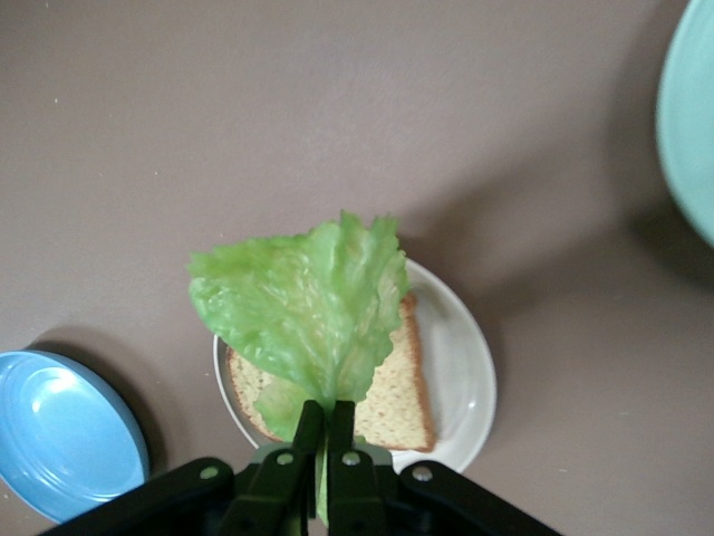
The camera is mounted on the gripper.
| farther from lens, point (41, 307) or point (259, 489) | point (41, 307) |
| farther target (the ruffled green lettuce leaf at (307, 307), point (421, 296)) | point (421, 296) |
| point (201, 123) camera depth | 11.6 inches |
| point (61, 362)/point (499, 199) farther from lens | point (61, 362) |
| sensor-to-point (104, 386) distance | 14.8 inches |
